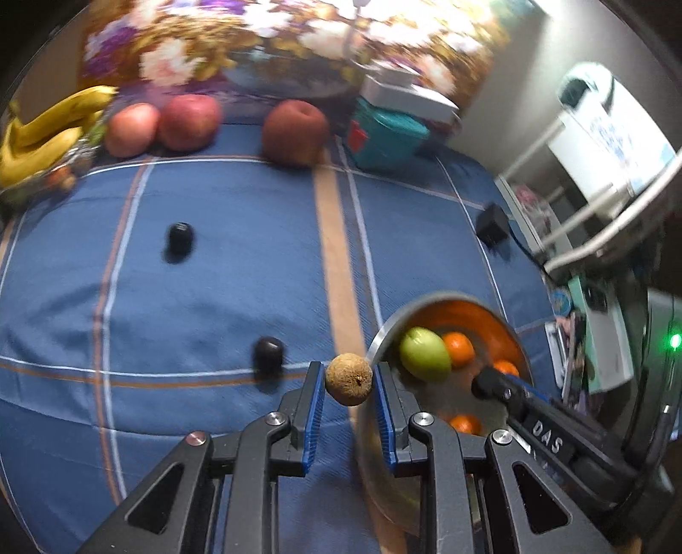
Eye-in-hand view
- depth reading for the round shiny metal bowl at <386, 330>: 19.3 cm.
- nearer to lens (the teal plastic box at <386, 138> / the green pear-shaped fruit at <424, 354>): The green pear-shaped fruit.
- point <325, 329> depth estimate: 20.9 cm.
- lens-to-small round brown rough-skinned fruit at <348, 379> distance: 11.7 cm.
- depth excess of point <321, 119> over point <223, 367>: 6.2 cm.
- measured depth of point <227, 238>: 20.7 cm.
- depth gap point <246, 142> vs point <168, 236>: 8.7 cm.
